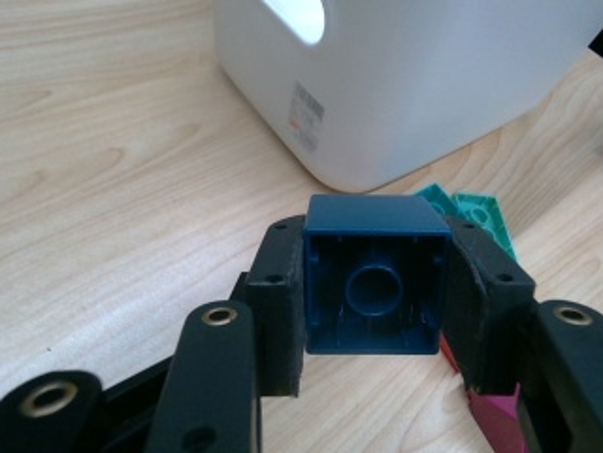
> What's the distance to the white bin at (421, 76) from the camera position? Reply in plain English.
I'd say 177 millimetres.
> What's the distance to the dark blue block at (375, 276) from the camera position? Reply in plain English.
I'd say 97 millimetres.
> What's the distance to point (279, 185) from the camera position? Reply in plain English.
I'd say 258 millimetres.
